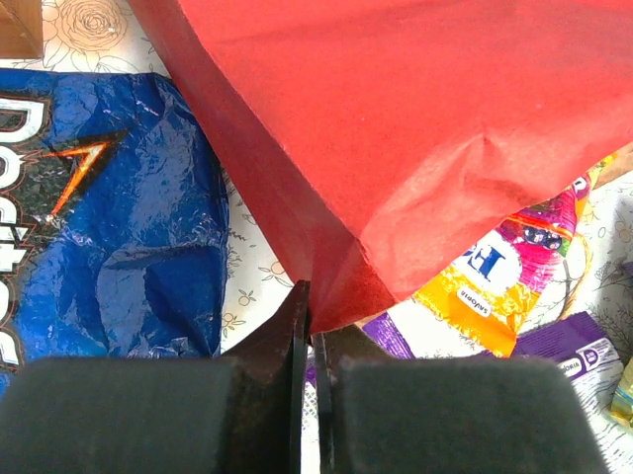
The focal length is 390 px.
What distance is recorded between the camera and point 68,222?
0.616 feet

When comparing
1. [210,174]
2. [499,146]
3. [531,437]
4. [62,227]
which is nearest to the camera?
[531,437]

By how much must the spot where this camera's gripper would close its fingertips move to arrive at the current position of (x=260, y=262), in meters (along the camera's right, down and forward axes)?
(-0.031, -0.007, 0.078)

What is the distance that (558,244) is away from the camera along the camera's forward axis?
0.237 metres

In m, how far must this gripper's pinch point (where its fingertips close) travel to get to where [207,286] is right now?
0.078

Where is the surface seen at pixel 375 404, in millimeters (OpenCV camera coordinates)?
(5, 13, 32)

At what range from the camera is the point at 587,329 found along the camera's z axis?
0.259 metres

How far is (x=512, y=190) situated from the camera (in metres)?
0.079

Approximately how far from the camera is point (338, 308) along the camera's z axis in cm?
9.1

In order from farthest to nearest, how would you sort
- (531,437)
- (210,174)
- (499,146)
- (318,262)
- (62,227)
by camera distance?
1. (210,174)
2. (62,227)
3. (318,262)
4. (499,146)
5. (531,437)

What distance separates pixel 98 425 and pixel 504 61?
101mm

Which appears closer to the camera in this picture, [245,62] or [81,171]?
[245,62]

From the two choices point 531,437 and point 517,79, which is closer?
point 531,437

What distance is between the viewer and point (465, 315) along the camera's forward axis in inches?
8.95

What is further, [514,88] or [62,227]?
[62,227]

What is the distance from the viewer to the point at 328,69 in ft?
0.301

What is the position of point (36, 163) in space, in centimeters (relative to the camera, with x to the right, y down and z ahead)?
(-13.9, -3.9, 18.6)

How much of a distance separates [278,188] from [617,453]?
0.287 meters

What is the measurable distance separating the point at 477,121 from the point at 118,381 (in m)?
0.075

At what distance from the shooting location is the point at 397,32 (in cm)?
9.8

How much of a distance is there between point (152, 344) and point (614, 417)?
271mm

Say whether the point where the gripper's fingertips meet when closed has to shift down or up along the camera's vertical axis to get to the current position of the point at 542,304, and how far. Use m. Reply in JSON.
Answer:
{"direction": "down", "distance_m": 0.024}

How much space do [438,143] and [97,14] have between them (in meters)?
0.256

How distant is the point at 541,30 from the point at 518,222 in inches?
6.55

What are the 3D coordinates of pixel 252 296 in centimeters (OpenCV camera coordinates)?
(-3.8, 3.1, 22.3)

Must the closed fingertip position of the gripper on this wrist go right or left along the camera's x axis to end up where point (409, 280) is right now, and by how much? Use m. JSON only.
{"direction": "right", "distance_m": 0.023}

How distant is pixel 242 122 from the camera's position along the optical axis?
101mm
